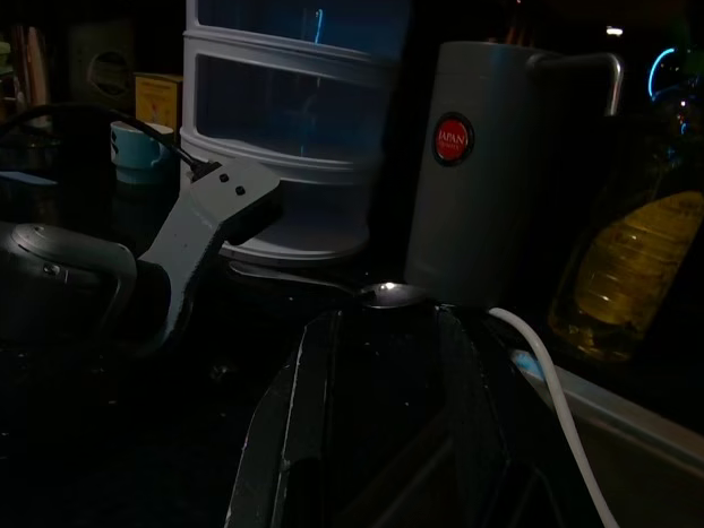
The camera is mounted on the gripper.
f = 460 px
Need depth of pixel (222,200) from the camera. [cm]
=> 25.2 cm
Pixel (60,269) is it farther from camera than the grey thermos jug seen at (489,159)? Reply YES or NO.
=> NO
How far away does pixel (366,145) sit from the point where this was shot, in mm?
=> 516 mm
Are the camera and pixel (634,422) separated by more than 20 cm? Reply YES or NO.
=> YES
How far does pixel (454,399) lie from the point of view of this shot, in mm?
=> 93 mm
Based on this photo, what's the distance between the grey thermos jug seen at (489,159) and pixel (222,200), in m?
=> 0.235 m
